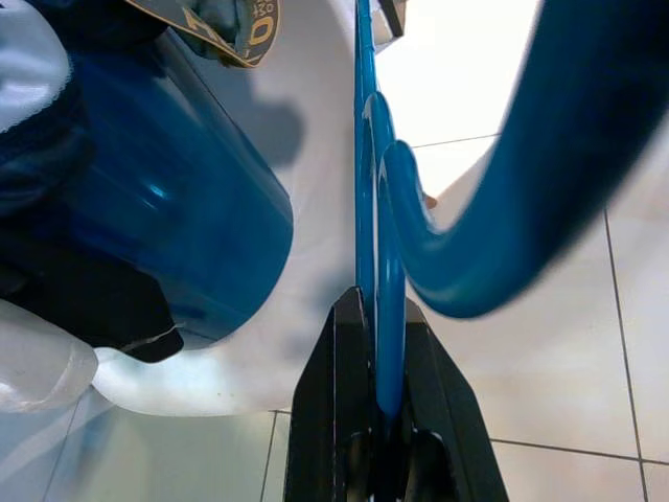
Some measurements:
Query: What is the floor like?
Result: The floor is covered in pale tiles with thin dark grout lines.
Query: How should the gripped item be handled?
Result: Grip its thin part firmly and move it slowly so that its curved end doesn't snag on anything.
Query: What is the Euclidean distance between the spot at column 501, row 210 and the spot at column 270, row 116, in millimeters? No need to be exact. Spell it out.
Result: Four hundred fifty-two millimetres
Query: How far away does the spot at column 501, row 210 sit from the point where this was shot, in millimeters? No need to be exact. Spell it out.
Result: Forty-eight millimetres
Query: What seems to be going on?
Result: A gripper with black fingers is holding a blue, curved plastic item that looks like a hanger.
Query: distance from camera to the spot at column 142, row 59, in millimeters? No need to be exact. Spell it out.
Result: Two hundred seventy-three millimetres
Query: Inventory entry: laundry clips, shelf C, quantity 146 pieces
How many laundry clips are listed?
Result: The inventory lists 146 pieces.
